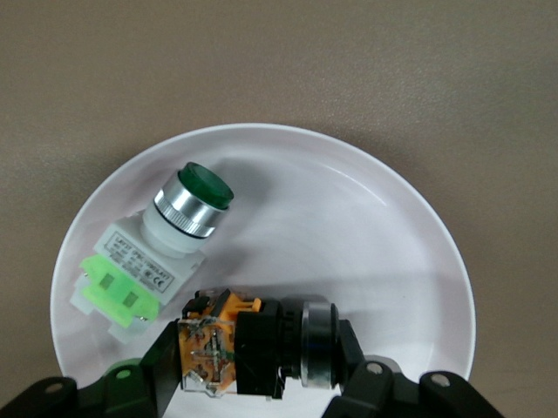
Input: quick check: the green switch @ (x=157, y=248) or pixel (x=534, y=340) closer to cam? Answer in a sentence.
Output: Measured from the camera, the closer of the green switch @ (x=157, y=248) and pixel (x=534, y=340) is the green switch @ (x=157, y=248).
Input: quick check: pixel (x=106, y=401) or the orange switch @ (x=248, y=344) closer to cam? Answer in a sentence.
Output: Measured from the camera, the closer of pixel (x=106, y=401) and the orange switch @ (x=248, y=344) is pixel (x=106, y=401).
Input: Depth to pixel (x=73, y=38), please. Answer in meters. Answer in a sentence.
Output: Measured from the camera, pixel (x=73, y=38) is 0.145 meters away.
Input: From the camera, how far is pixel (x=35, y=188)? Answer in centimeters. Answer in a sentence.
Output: The estimated depth of pixel (x=35, y=188) from the camera is 15.9 centimeters.
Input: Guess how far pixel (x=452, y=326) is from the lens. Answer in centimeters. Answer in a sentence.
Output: Seen from the camera, pixel (x=452, y=326) lies at a depth of 14.7 centimeters.
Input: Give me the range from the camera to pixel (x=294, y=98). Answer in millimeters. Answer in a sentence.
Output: Pixel (x=294, y=98) appears at a camera distance of 144 millimeters.
